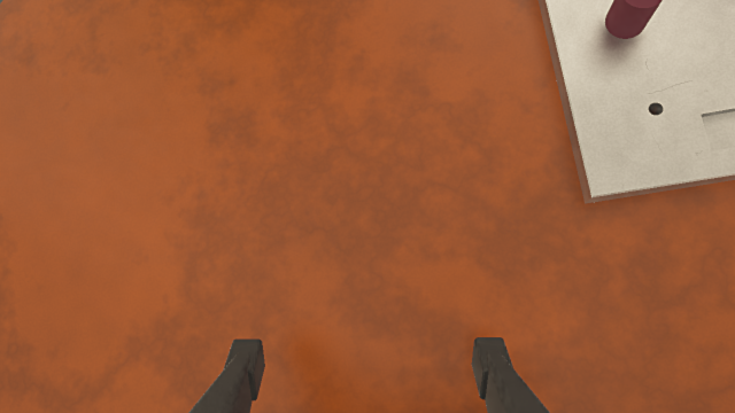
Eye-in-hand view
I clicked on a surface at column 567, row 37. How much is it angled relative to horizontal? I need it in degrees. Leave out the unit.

0

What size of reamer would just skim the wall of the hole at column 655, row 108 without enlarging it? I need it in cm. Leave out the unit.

0.5

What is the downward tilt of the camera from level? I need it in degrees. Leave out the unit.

75

